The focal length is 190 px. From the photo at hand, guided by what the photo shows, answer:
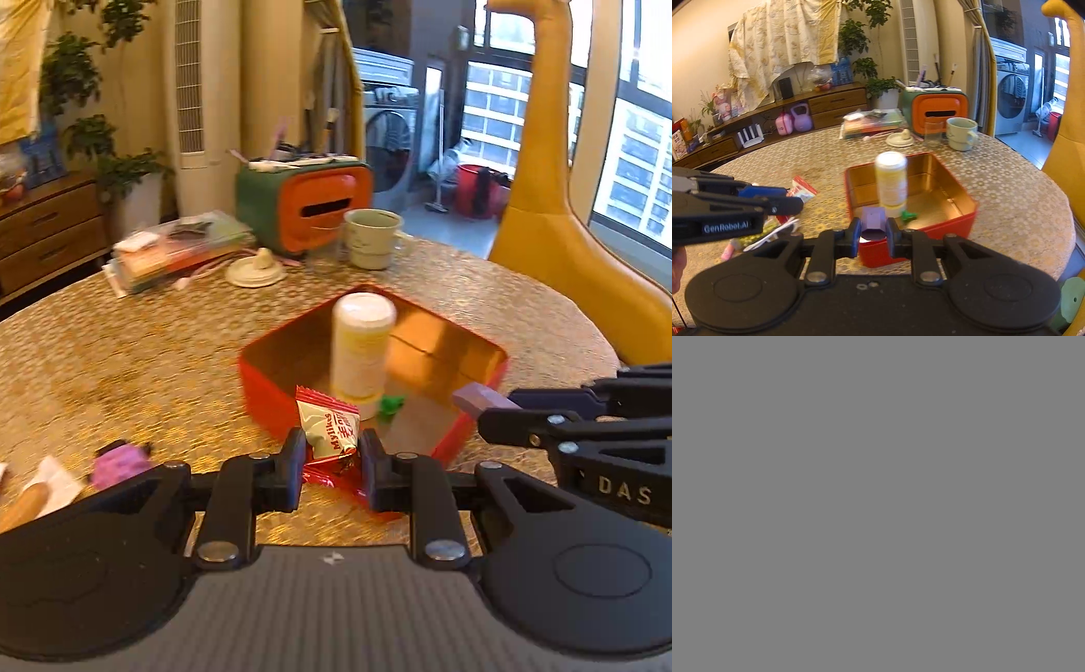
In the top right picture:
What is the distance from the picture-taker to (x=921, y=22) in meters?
1.20

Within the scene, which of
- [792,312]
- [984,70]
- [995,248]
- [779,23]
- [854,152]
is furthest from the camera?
[779,23]

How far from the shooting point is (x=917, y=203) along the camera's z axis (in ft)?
1.15

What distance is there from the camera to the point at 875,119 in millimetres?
594

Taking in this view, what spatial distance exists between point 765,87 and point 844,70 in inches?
31.01

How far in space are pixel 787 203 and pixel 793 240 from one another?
83mm

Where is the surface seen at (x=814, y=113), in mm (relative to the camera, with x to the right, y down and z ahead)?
(-522, -548, 1543)

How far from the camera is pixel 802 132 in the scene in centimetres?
162.2

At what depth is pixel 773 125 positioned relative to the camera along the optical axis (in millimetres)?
1740

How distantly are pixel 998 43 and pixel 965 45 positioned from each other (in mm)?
413

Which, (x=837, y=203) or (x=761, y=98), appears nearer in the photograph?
(x=837, y=203)

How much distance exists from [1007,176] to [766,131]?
2.04 m

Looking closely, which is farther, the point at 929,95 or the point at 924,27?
the point at 924,27

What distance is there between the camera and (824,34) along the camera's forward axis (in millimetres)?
1370

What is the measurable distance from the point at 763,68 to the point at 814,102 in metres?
0.67

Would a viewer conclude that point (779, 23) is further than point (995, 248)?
Yes

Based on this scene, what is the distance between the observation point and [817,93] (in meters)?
1.55

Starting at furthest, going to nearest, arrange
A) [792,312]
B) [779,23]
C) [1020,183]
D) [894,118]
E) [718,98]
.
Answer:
[718,98], [779,23], [894,118], [1020,183], [792,312]

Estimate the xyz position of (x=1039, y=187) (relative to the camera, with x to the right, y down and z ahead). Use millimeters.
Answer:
(385, 26, 326)

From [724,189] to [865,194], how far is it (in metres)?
0.27

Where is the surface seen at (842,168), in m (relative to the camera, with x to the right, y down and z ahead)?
(-0.083, -0.020, 0.480)

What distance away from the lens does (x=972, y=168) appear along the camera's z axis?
0.42 meters

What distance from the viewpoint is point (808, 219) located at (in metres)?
0.35
